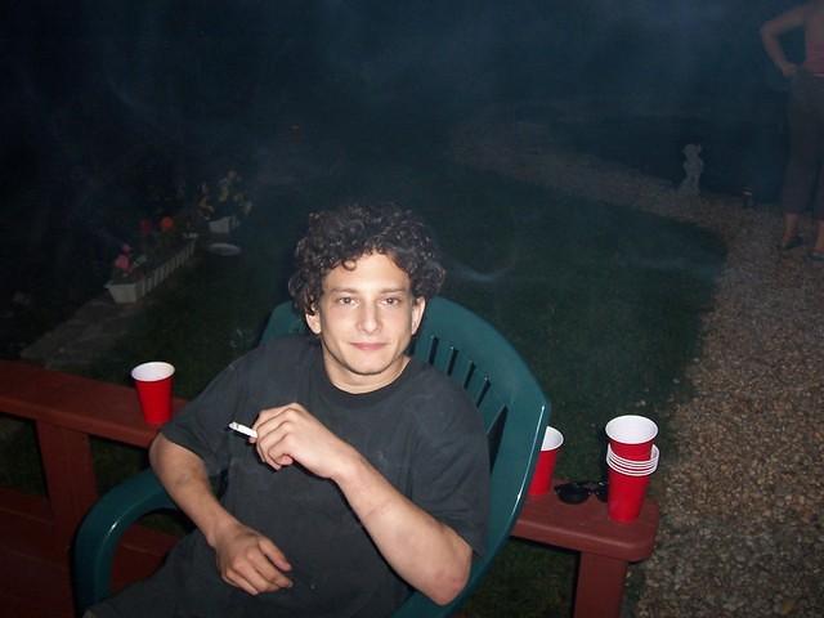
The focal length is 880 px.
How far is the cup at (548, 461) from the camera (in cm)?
180.2
